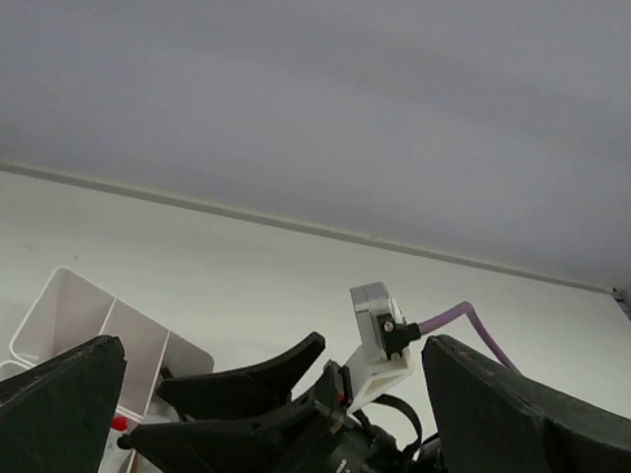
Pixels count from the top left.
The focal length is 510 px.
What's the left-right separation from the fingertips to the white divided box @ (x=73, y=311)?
Should be 17.5 centimeters to the left.

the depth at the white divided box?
Its depth is about 42.1 centimeters.

